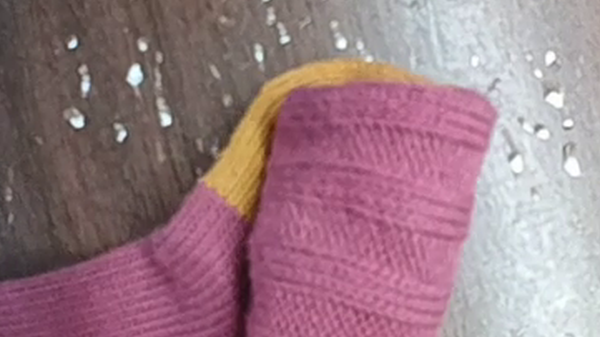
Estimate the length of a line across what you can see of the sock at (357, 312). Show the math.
True size ≈ 2.7 cm
Edge pixels: (251, 286), (438, 332)
Size in pixels = √((438 − 251)² + (332 − 286)²) = 193 px
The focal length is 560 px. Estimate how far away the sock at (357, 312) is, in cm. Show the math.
Depth = focal length × true size ÷ size in pixels = 560 × 2.7 ÷ 193 = 7.8 cm
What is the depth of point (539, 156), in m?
0.11
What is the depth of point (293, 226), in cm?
7.5
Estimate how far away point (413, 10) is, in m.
0.11
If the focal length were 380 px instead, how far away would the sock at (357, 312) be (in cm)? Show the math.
Depth = focal length × true size ÷ size in pixels = 380 × 2.7 ÷ 193 = 5.3 cm
